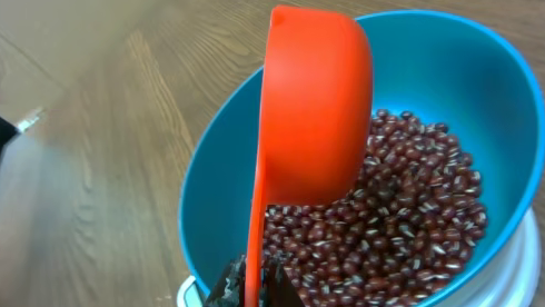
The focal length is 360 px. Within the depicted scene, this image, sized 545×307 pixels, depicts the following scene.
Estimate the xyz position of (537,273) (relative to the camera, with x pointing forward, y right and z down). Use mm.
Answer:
(168, 121, 55)

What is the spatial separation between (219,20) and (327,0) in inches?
8.43

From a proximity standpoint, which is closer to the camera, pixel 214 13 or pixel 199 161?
pixel 199 161

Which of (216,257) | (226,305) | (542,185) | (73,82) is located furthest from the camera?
(73,82)

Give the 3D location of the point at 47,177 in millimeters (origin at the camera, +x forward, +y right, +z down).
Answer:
(584, -372, 40)

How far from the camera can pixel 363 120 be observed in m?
0.101

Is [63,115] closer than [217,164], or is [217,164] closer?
[217,164]

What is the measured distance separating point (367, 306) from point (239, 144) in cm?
11.8

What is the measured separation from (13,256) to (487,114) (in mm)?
577

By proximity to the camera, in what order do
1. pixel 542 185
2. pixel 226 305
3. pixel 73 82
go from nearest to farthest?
pixel 226 305, pixel 542 185, pixel 73 82

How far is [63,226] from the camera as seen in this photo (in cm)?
46.0

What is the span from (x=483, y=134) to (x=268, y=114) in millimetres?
133

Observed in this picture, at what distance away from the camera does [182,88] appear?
50.9 cm

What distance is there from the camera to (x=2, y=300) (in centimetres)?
43.5

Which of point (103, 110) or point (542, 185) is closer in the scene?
point (542, 185)

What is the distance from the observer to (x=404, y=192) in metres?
0.182

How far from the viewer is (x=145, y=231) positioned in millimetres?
365

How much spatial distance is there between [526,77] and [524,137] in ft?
0.072

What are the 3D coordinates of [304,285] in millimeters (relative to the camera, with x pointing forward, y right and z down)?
(183, 16, 66)

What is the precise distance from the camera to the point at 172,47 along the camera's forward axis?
0.625m

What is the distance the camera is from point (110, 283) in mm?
347

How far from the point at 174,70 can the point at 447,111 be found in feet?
1.493

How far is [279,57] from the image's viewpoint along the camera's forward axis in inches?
3.87
